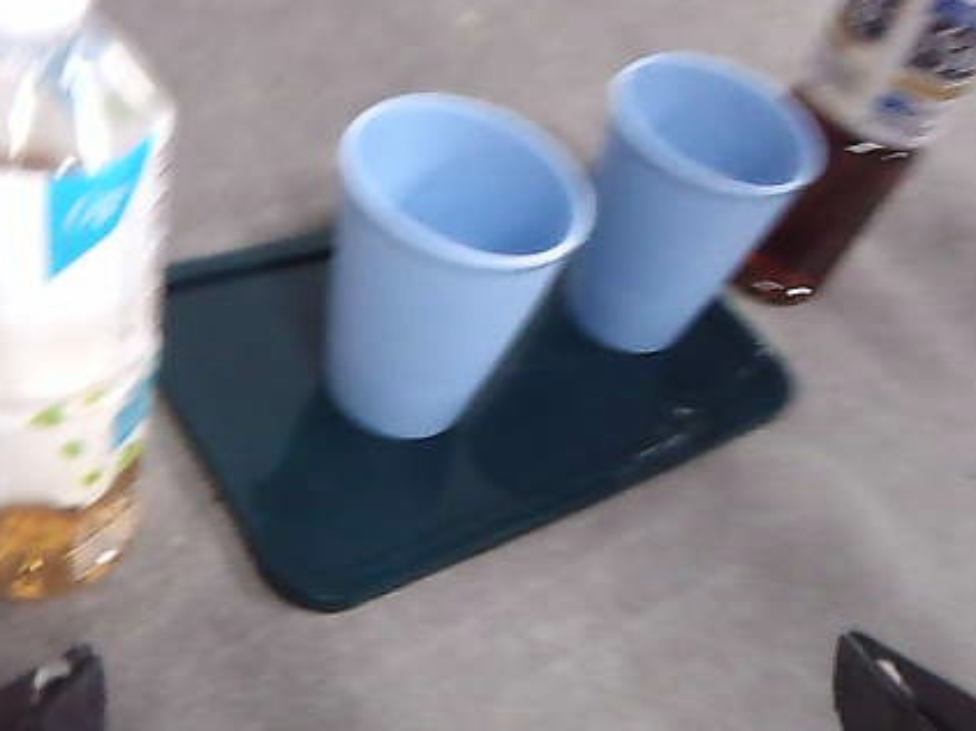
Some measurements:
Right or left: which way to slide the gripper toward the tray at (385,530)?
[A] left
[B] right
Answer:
A
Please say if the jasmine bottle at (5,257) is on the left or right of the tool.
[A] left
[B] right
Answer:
A
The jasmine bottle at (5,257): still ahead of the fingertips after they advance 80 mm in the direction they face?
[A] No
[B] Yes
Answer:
B
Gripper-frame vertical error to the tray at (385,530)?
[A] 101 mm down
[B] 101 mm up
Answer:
A
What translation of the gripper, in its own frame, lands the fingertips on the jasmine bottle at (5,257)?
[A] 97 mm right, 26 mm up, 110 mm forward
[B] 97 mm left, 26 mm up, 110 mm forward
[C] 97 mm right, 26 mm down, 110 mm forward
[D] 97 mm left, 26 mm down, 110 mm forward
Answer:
B
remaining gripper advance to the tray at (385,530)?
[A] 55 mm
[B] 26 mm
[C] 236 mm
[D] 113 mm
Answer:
C
